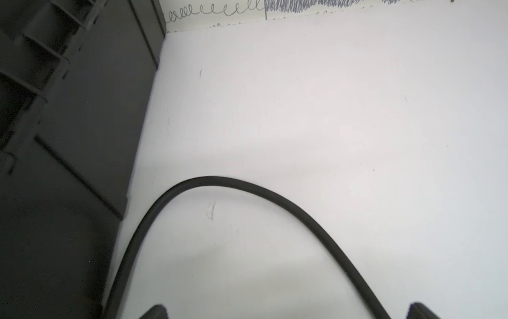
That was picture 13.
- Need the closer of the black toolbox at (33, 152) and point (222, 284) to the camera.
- the black toolbox at (33, 152)
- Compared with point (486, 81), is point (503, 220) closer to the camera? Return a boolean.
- true
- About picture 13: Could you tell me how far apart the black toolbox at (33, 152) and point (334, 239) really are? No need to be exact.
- roughly 16 cm
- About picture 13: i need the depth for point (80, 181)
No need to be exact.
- roughly 15 cm
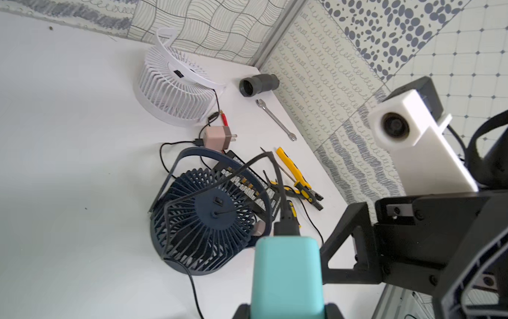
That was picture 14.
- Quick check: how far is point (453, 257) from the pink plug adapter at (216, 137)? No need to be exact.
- roughly 40 cm
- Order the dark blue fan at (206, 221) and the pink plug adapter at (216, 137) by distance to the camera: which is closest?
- the dark blue fan
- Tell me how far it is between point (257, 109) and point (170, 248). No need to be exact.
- roughly 45 cm
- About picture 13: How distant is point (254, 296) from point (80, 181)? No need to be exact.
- roughly 12 cm
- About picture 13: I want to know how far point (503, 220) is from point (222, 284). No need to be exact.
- roughly 19 cm
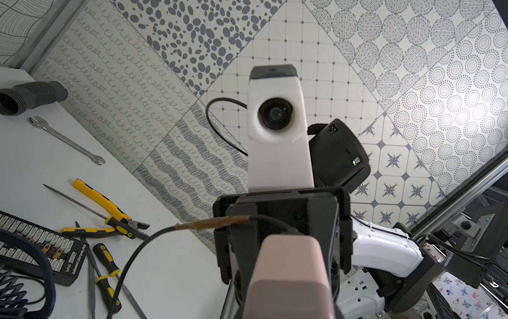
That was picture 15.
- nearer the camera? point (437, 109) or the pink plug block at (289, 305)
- the pink plug block at (289, 305)
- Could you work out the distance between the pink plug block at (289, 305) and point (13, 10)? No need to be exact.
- roughly 81 cm
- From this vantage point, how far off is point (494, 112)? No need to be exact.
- roughly 58 cm
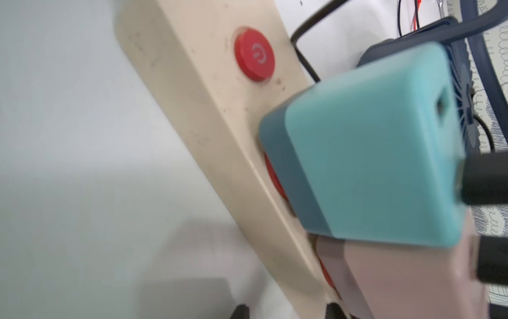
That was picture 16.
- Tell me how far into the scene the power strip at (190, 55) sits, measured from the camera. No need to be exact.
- roughly 7 cm
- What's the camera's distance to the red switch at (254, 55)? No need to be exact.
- roughly 8 cm
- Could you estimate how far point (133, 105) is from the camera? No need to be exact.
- roughly 9 cm
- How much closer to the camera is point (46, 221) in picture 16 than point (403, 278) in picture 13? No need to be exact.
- 7 cm
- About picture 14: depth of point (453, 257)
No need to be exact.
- roughly 12 cm
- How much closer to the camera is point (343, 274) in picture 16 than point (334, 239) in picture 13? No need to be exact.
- 8 cm
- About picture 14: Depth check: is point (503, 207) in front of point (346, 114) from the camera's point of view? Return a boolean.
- true
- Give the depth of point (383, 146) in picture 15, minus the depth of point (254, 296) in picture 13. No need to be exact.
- 49 cm
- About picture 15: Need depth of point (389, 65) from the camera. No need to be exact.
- roughly 60 cm
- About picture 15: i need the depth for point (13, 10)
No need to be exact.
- roughly 62 cm
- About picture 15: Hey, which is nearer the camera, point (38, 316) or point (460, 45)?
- point (38, 316)
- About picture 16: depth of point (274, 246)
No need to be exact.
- roughly 10 cm
